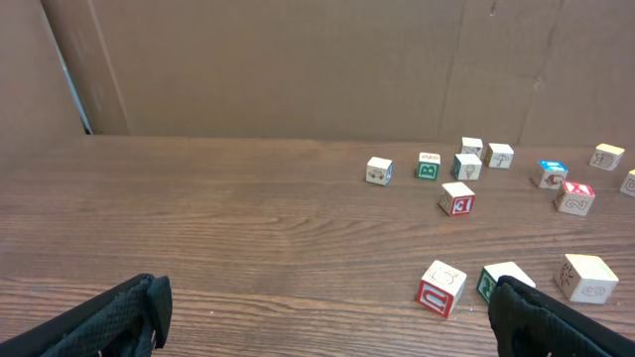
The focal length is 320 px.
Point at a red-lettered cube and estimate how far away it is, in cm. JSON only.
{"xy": [442, 289], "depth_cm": 27.0}
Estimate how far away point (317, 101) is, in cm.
61.0
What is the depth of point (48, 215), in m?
0.423
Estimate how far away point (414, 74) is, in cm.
55.8
